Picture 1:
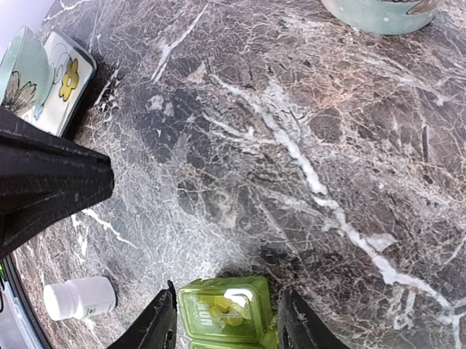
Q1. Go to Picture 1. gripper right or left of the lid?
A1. right

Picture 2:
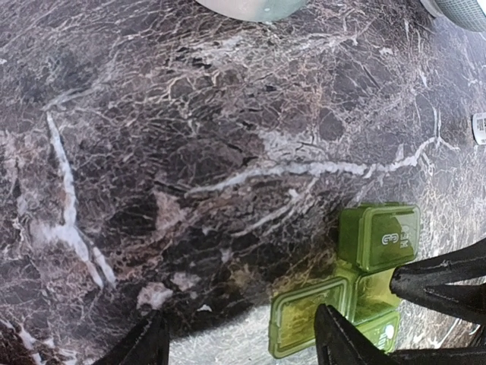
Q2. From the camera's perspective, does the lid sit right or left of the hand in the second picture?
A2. right

